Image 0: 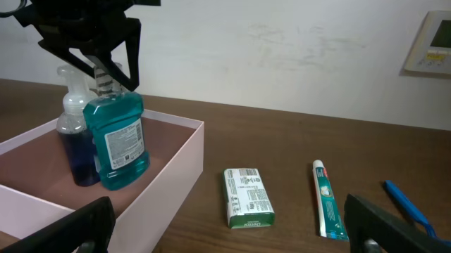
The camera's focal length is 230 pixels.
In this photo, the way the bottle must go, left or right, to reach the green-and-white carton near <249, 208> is right.
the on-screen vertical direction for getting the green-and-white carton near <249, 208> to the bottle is up
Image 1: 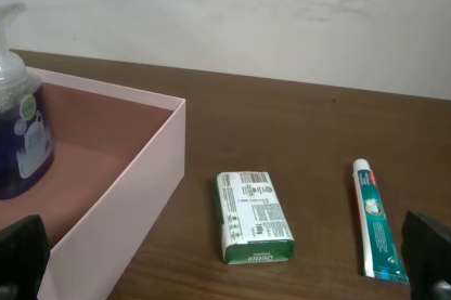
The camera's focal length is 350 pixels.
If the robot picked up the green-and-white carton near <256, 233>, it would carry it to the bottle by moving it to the left in the frame.
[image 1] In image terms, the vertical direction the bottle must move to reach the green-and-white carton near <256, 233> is down.
